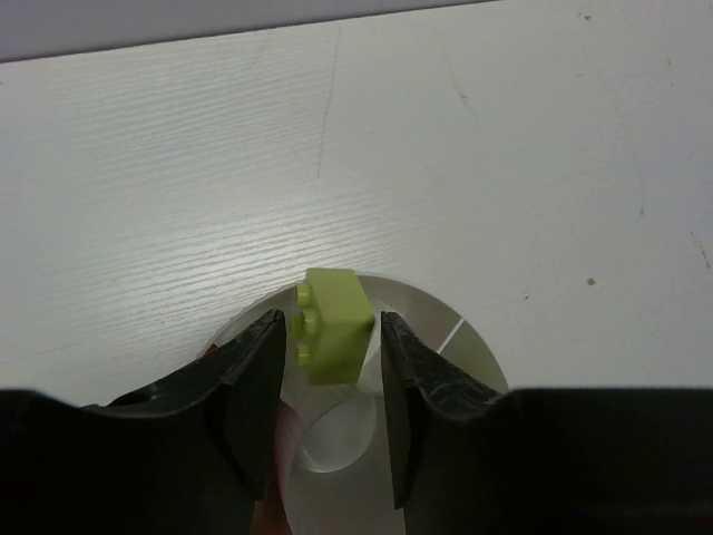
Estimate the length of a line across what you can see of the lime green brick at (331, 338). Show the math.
Physical size ~ 3.9 cm
Endpoints: (331, 269), (331, 383)
Size in the image = 383 - 269 = 114 px
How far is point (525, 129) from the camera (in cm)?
31.1
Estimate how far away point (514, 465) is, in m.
0.037
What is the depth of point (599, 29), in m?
0.334
